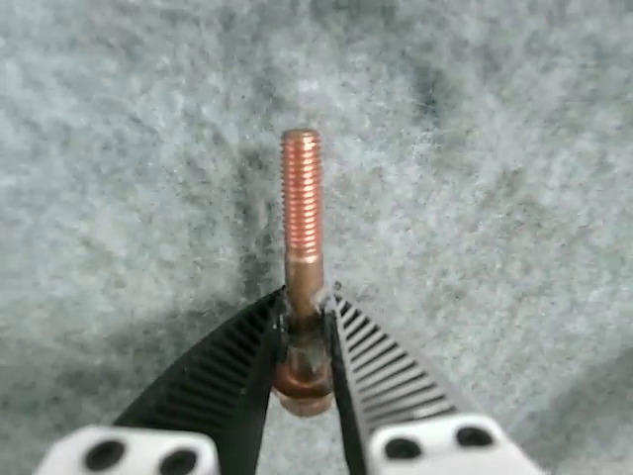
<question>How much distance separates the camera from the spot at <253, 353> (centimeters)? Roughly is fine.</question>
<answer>The depth is 10 cm.</answer>
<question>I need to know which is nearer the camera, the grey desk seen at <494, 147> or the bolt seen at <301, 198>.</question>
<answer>The bolt is the nearer one.</answer>
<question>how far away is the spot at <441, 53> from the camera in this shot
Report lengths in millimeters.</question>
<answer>Somewhere near 115 mm.</answer>
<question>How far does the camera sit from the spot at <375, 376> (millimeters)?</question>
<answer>91 mm, roughly.</answer>
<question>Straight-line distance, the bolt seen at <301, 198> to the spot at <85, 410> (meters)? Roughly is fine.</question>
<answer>My estimate is 0.10 m.</answer>
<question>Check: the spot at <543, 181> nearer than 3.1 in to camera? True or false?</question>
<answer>False</answer>
